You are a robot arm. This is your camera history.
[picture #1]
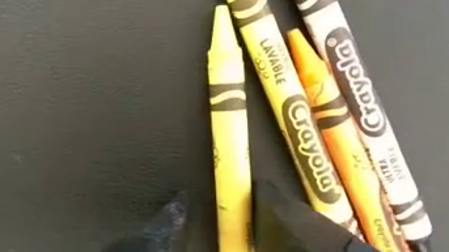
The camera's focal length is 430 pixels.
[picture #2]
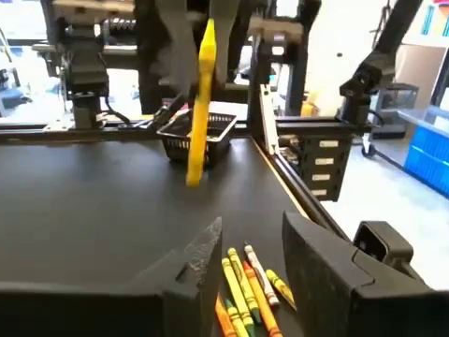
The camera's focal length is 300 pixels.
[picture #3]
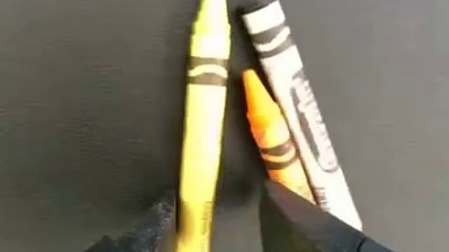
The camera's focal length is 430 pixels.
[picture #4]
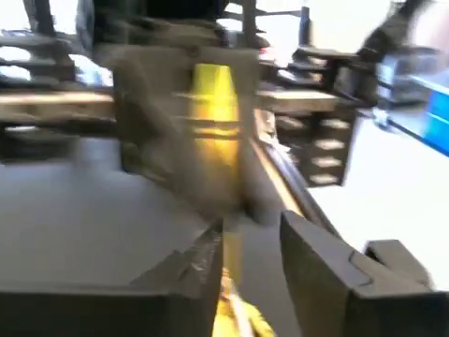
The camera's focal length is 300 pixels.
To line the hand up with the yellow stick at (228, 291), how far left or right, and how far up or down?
Left 0.1cm and down 12.4cm

